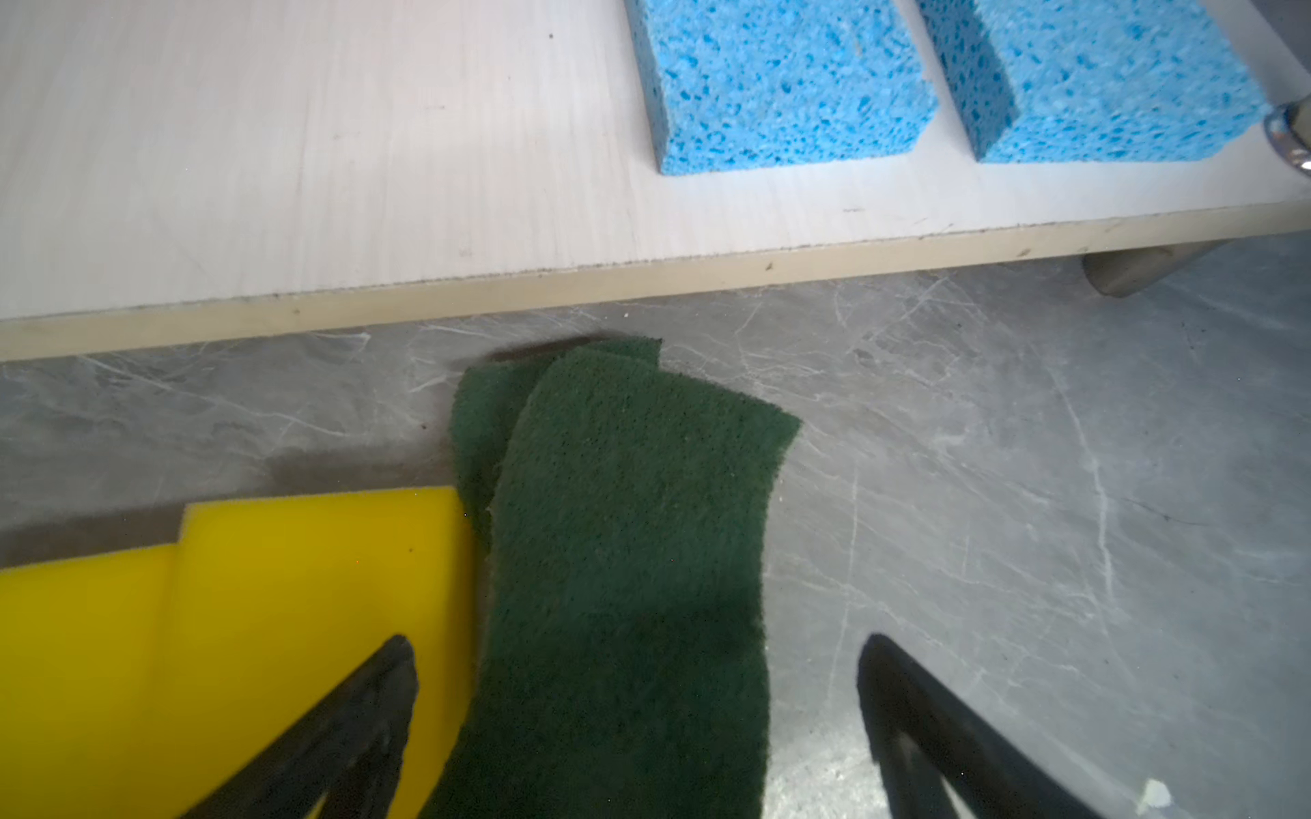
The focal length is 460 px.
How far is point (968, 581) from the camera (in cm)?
16.1
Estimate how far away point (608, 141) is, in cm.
12.9
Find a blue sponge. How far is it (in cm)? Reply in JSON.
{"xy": [771, 80], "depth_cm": 12.1}
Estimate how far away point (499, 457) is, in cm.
14.0
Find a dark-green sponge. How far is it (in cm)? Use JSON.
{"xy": [616, 721], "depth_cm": 9.8}
